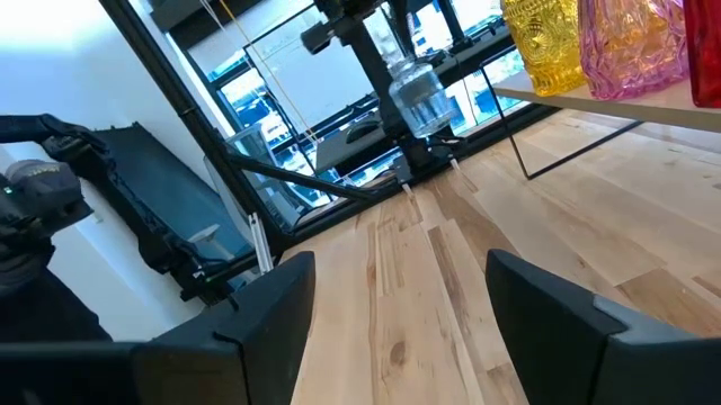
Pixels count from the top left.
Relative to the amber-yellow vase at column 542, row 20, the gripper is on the left.
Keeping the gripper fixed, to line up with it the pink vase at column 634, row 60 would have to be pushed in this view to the left.
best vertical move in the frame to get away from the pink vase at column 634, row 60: down
